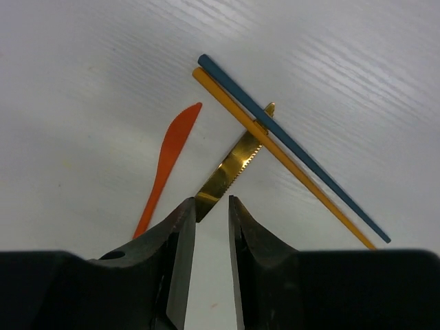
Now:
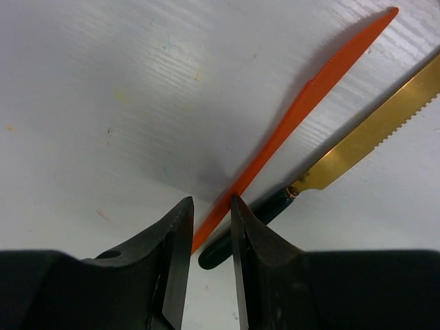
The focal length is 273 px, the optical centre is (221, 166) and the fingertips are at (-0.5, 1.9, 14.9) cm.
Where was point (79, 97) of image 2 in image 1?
[40, 164]
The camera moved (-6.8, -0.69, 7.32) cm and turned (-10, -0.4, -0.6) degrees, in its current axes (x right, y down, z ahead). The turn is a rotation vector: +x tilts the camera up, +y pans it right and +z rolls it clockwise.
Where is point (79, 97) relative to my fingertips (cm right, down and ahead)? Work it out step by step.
Match in image 1: (40, 164)
Lens distortion: small
With the camera's turn undone = (40, 164) rotated by (10, 0.4, 0.6) degrees = (40, 114)
Parallax in x = 40 - 79 = -39 px
Pixels from centre = 40 - 221 = -181 px
Depth = (focal length * move right - pixels from centre * move ahead) / parallax = (273 * (-6.8) - (-181) * 7.32) / (-39) = (-1856.4 - (-1324.92)) / (-39) = -531.48 / (-39) = 13.6 cm
Right of the camera = (x - centre x) * depth / focal length = (79 - 221) * 13.6 / 273 = -7.1 cm
Down from the camera = (y - centre y) * depth / focal length = (97 - 166) * 13.6 / 273 = -3.4 cm
Offset = (right, down, depth) - fingertips = (-7.1, -3.4, 13.6) - (-0.5, 1.9, 14.9) = (-6.6, -5.3, -1.3) cm
Between the fingers? no
